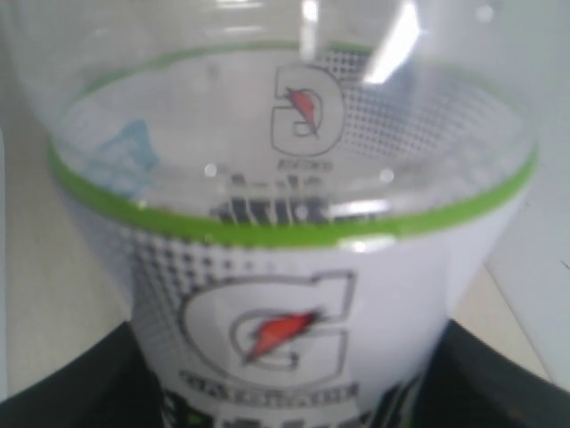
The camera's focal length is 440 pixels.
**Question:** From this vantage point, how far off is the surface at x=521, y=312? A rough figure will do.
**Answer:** roughly 28 cm

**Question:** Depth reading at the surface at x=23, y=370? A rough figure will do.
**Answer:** roughly 15 cm

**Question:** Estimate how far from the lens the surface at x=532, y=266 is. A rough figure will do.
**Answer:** roughly 27 cm

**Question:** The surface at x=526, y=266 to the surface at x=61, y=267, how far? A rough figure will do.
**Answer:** roughly 25 cm

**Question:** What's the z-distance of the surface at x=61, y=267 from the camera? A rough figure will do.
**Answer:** roughly 17 cm

